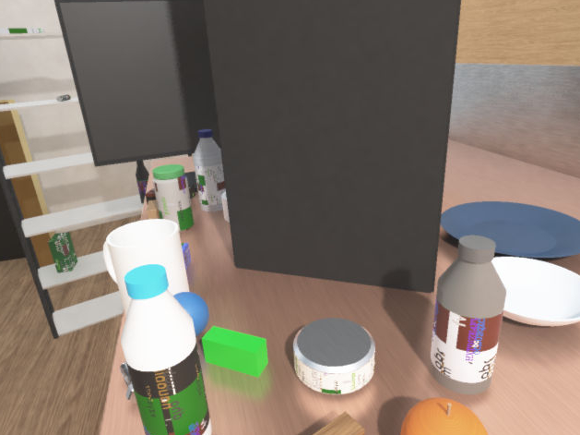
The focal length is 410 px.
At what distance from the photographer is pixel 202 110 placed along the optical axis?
3.402 feet

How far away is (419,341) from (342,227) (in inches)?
6.94

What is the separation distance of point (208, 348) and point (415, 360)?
0.738 ft

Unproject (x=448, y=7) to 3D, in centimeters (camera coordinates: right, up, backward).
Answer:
(16.6, 21.9, -42.4)

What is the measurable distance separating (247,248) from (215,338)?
20.5 centimetres

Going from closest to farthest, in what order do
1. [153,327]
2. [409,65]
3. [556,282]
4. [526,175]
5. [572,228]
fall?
[153,327], [409,65], [556,282], [572,228], [526,175]

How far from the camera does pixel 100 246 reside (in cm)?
270.3

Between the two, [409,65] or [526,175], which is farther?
[526,175]

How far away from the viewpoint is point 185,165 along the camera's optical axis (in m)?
1.275

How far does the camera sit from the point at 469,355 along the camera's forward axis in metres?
0.375

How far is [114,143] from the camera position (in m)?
0.990

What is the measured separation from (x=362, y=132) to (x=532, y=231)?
40.8cm

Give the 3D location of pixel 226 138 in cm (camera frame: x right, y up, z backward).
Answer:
(-8.9, 11.0, -56.8)

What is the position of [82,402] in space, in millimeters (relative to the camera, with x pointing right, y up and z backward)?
(-752, -668, -1469)

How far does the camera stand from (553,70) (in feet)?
3.215

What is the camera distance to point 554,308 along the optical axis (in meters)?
0.502

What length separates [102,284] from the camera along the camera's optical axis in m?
2.232

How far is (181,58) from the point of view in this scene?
38.53 inches

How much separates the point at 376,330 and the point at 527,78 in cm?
91.3

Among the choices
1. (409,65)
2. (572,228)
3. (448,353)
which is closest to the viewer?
(448,353)

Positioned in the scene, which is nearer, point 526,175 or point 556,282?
point 556,282

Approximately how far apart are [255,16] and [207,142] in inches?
15.40

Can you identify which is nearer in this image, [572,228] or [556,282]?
[556,282]
